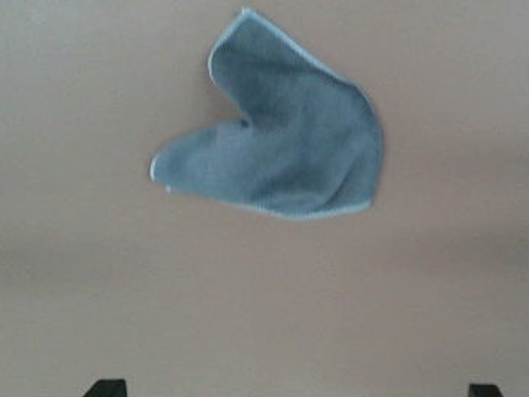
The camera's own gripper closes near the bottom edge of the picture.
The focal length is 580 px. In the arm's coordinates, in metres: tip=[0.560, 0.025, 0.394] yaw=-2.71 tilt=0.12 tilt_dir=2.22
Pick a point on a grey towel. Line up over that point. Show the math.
Grey towel: at (299, 158)
Spot straight below the gripper: (314, 154)
Gap right in the picture ≈ -0.015 m
Gap up in the picture ≈ -0.003 m
Picture right, in the arm's axes = (cos(yaw), sin(yaw)) = (cos(-2.71), sin(-2.71)) = (-0.908, -0.418)
Picture up, in the arm's axes = (-sin(yaw), cos(yaw)) = (0.418, -0.908)
Move = gap right × picture right + gap up × picture up = -0.015 × (-0.908, -0.418) + (-0.003) × (0.418, -0.908) = (0.012, 0.009) m
Target = tip + move = (0.560, 0.025) + (0.012, 0.009) = (0.572, 0.034) m
Distance to move = √(0.012² + 0.009²) = 0.015 m
Lined up before moving (within 0.02 m)? 0.015 < 0.02, so yes
